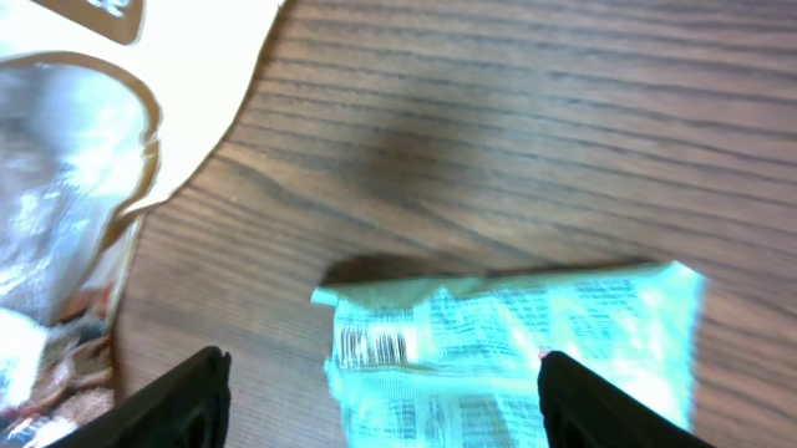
<question>Quick one: is the teal packet leftward of the tool tip?
Options: No | Yes</question>
<answer>No</answer>
<question>Under 0.8 inches from my fingertips to the barcode?
Options: Yes | No</question>
<answer>No</answer>
